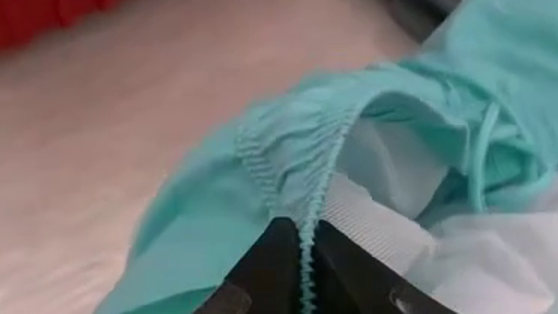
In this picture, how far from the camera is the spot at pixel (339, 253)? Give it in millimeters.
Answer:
It's about 86 millimeters away.
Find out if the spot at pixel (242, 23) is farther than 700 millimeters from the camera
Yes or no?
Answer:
no
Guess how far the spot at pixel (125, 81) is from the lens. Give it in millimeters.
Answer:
315 millimeters or so.
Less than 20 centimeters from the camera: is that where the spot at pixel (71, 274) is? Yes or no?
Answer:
no
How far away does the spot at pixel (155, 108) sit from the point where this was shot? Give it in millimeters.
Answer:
It's about 308 millimeters away.
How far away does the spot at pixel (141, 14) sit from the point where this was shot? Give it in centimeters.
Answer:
Somewhere near 35.3 centimeters.
